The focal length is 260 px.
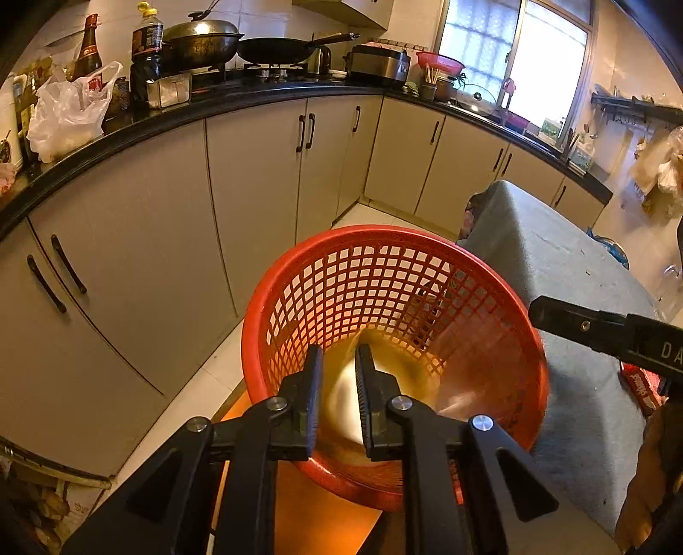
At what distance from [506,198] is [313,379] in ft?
1.514

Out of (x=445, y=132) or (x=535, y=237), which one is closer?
(x=535, y=237)

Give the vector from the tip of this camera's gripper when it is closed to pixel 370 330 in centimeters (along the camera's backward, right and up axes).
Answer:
(-13.3, 3.2, -1.3)

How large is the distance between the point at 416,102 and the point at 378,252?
134.1 centimetres

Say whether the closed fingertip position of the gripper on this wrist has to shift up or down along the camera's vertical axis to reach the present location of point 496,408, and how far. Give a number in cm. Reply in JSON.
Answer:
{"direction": "down", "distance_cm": 6.0}

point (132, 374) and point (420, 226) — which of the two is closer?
point (132, 374)

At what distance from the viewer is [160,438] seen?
575mm

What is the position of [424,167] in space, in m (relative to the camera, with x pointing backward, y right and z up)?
(-1.328, 0.481, 0.658)

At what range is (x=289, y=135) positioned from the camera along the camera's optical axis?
2.250ft

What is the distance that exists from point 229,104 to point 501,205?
58.2 centimetres

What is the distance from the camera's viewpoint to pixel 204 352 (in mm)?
763

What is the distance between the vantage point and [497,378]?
0.174 m

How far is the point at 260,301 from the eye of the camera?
0.483ft

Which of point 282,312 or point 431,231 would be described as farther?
point 431,231

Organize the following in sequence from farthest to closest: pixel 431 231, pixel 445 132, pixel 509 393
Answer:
pixel 431 231 → pixel 445 132 → pixel 509 393

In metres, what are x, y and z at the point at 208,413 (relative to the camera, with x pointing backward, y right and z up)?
(-0.687, -0.418, -0.412)

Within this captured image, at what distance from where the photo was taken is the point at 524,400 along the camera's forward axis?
13.3 cm

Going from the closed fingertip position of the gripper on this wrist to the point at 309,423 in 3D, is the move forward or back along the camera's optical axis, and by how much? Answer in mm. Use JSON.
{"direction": "back", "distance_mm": 59}

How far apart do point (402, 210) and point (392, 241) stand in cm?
147.3

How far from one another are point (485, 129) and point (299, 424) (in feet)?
4.868

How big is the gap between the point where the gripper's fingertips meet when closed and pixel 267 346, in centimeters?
4.5

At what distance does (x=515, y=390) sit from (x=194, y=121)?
61.4 centimetres

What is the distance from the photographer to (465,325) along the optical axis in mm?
217

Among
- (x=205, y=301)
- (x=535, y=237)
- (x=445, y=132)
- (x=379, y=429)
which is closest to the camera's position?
(x=379, y=429)

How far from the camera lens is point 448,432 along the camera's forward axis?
66 mm

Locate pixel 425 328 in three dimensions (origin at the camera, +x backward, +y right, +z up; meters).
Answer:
(-0.250, 0.086, -0.045)

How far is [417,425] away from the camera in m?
0.066
